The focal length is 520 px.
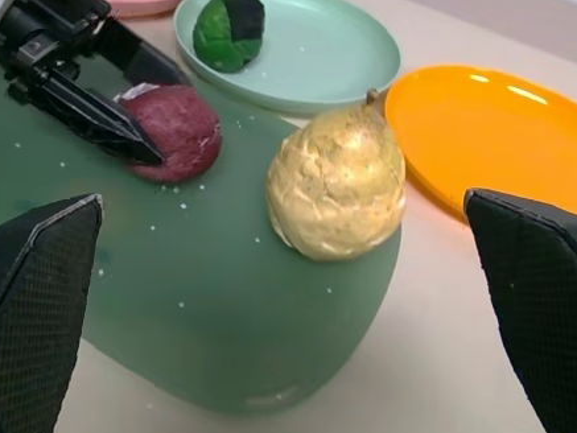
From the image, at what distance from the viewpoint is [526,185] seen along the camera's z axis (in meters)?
0.39

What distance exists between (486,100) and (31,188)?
1.204ft

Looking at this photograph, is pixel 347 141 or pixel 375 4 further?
pixel 375 4

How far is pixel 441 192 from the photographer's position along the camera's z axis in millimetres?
338

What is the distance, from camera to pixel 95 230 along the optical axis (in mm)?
94

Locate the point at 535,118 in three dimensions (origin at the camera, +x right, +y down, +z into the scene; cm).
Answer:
(20.6, -8.3, 45.0)

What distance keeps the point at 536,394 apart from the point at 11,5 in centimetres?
27.5

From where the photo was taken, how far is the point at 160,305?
252mm

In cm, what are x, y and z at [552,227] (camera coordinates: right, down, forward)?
(3.8, 0.1, 8.0)

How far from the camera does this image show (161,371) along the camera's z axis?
0.23 metres

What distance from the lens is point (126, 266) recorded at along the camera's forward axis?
26.2 cm

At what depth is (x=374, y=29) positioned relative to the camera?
46.6 cm

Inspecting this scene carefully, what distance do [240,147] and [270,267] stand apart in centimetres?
9.6

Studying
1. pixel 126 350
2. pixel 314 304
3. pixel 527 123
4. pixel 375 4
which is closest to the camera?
pixel 126 350

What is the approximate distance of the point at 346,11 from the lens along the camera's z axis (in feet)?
1.57

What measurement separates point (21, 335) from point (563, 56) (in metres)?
0.63

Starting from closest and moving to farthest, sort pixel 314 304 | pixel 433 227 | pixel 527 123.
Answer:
pixel 314 304, pixel 433 227, pixel 527 123

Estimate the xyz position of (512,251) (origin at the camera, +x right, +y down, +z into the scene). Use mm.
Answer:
(36, 5, 88)

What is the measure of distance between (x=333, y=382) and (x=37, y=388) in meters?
0.20

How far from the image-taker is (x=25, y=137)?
302mm

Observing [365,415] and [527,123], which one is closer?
[365,415]

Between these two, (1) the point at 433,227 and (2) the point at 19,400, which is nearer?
(2) the point at 19,400
